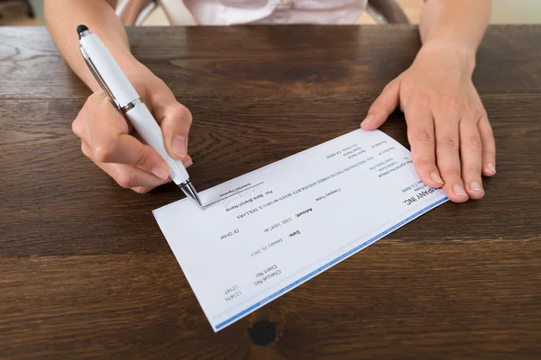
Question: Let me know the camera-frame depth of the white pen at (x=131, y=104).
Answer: 315 mm or so.

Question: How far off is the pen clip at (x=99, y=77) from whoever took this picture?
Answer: Its depth is about 311 mm.

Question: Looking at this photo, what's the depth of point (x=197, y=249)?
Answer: It's roughly 315 mm from the lens.

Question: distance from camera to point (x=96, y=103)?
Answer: 321 mm from the camera.

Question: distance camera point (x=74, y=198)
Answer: About 342 mm from the camera.

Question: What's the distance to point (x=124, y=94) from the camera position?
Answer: It's 313 mm away.

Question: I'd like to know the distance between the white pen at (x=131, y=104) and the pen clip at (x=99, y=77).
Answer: Straight line: 24 mm.

